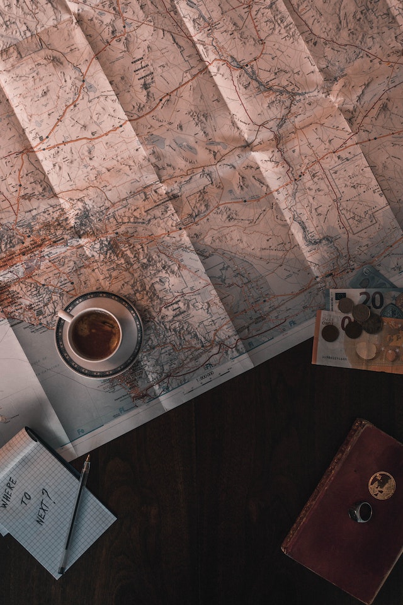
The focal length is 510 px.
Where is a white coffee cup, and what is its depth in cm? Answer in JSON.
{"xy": [92, 333], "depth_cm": 61.5}
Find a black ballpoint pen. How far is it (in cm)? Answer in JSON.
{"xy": [75, 513], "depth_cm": 63.3}
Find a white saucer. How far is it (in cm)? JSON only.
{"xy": [126, 340], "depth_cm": 62.3}
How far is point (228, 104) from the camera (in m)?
0.653
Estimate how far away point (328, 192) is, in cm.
66.3
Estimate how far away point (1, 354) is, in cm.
63.8
